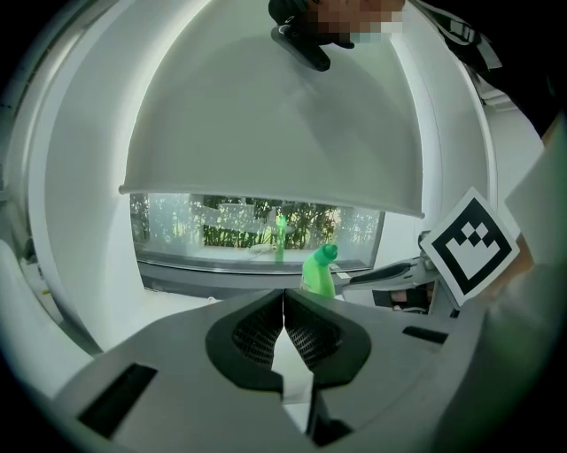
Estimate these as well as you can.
Locate a bottle and estimate the distance from the camera (cm). (Use n/a if it's out of view.)
320,273, 21.7 centimetres
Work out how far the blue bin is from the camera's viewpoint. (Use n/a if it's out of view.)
n/a
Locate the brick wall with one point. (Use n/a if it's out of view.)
n/a
